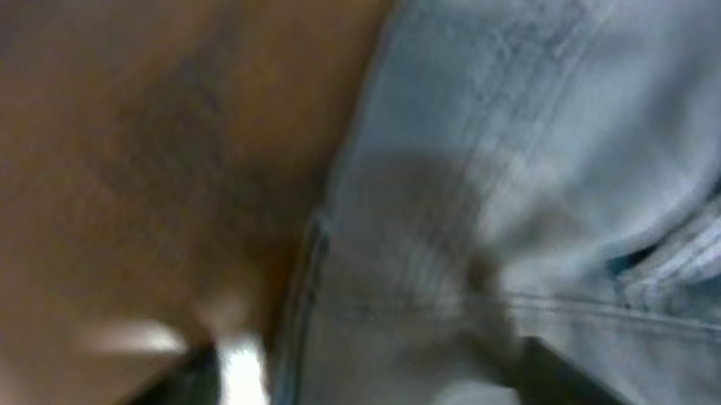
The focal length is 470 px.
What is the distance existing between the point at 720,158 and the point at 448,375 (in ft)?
0.255

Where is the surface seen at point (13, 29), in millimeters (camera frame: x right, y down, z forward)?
(-51, -26, 69)

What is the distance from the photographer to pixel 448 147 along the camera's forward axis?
8.8 centimetres

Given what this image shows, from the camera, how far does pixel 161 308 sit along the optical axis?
0.089 meters

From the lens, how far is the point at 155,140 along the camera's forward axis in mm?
80

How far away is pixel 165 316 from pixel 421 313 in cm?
5.0

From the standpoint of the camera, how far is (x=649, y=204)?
0.331 ft

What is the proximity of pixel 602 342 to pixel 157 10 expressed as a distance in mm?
115

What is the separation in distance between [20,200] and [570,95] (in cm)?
9.9

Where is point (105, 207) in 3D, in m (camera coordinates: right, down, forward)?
(-0.044, 0.001, 0.080)

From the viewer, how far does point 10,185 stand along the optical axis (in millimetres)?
75

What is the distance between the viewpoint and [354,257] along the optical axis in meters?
0.092

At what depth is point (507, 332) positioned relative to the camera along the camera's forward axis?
0.100 m

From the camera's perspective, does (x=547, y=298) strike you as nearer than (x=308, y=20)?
No

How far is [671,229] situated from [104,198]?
0.118 m

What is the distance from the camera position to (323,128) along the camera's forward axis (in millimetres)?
87

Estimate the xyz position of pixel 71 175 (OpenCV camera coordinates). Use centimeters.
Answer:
(-4.8, -0.4, 7.7)

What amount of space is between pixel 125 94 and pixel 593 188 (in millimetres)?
91

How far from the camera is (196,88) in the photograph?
0.259ft

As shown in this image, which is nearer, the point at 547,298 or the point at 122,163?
the point at 122,163
